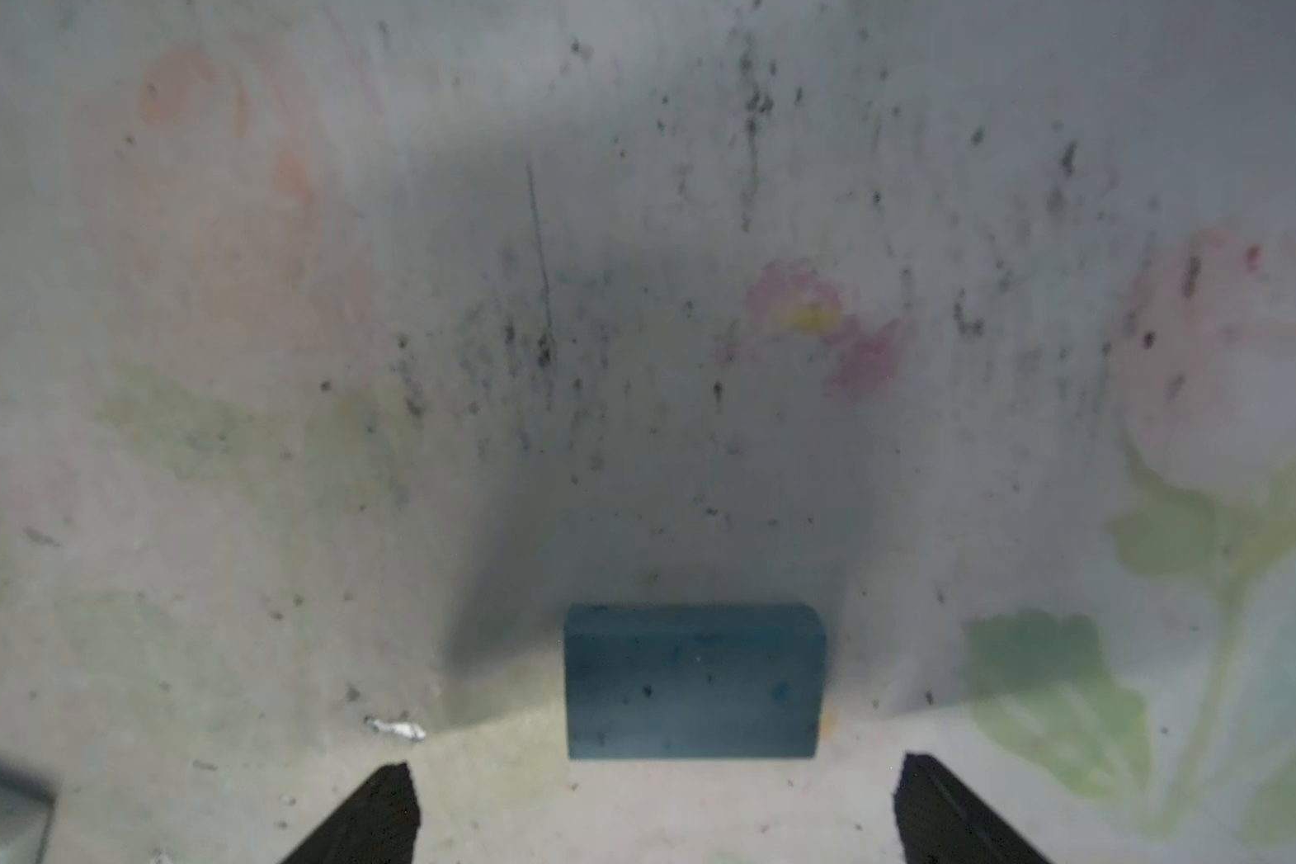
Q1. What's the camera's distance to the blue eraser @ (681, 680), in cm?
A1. 9.7 cm

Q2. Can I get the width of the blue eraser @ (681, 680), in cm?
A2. 2.6 cm

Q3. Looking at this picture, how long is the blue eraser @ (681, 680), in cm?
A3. 4.5 cm

